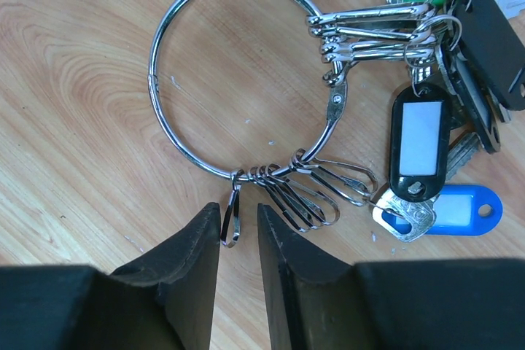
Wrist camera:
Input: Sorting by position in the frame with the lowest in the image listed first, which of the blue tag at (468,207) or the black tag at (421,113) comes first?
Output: the blue tag
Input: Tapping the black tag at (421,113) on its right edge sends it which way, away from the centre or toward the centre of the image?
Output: toward the centre
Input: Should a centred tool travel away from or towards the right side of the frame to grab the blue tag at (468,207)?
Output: towards
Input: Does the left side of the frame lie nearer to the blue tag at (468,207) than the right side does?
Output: no
